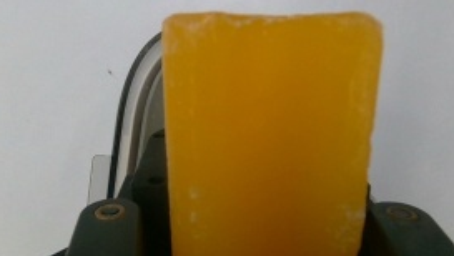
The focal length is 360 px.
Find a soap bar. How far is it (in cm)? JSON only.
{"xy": [271, 77], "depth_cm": 6.6}
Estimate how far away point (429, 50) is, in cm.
17.0
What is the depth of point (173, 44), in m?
0.067
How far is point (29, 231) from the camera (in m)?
0.191
